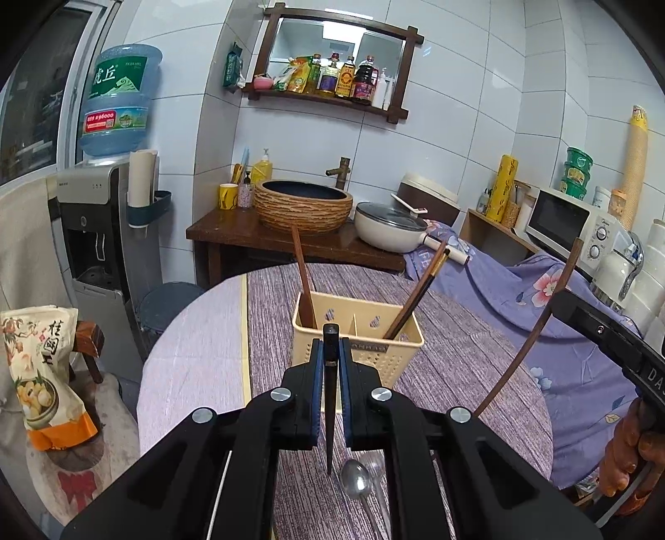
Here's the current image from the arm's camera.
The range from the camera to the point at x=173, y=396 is 281 millimeters.
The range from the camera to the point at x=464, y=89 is 917 millimeters.
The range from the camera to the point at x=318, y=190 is 1098 millimeters.
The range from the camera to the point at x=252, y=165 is 1106 millimeters.
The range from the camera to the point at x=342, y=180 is 1095 millimeters.
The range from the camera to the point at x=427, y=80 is 912 millimeters.
